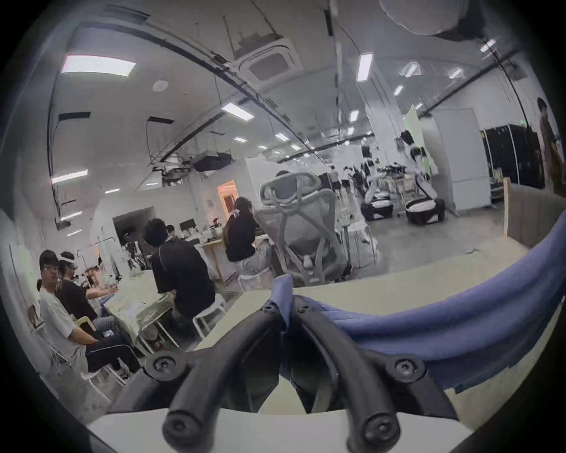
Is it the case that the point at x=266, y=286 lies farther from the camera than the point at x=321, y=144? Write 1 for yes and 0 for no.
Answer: 0
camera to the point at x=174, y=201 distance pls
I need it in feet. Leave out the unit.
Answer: 20.2
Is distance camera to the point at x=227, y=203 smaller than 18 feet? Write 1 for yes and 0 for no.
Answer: 0
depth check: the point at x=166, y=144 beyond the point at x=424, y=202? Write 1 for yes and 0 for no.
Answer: 1
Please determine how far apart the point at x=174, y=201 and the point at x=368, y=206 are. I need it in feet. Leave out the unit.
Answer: 23.2
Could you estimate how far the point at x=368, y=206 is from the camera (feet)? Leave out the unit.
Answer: 10.4
